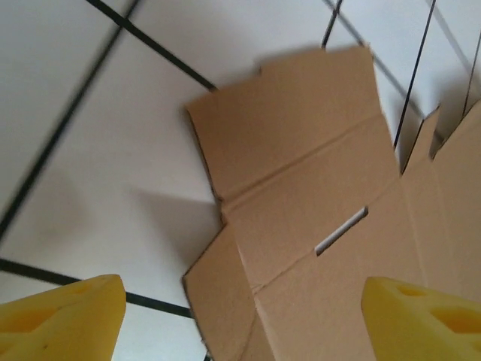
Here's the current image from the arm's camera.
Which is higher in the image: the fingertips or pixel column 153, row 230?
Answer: pixel column 153, row 230
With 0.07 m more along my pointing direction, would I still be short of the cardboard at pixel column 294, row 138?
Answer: yes
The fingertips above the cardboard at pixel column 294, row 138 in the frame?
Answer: no
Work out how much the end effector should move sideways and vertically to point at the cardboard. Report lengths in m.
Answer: right: 0.030, up: 0.018
